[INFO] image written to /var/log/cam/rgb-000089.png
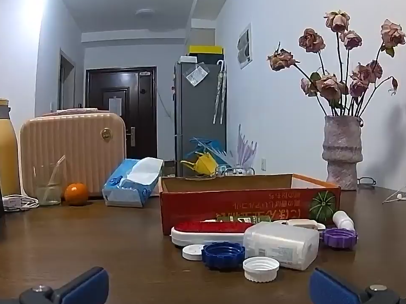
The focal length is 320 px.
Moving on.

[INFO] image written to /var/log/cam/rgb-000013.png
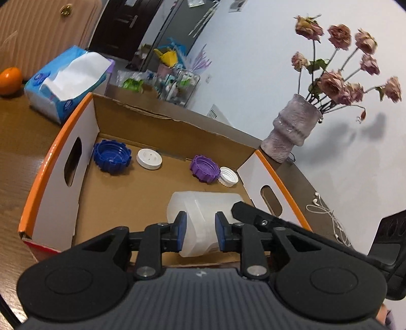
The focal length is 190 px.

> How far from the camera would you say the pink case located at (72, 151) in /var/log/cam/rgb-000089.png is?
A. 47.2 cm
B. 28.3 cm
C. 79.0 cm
C
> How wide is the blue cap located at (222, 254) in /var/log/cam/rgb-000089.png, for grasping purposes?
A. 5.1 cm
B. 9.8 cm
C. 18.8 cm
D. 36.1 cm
A
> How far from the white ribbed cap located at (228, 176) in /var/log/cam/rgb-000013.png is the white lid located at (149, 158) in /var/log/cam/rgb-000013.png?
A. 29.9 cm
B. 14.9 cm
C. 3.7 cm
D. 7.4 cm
B
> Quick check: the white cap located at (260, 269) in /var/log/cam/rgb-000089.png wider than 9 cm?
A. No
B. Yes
A
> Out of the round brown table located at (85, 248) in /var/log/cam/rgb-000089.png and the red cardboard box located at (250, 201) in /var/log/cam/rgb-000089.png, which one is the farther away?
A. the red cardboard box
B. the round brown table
A
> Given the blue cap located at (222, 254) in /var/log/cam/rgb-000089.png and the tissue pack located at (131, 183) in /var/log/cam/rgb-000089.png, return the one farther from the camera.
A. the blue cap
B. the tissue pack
B
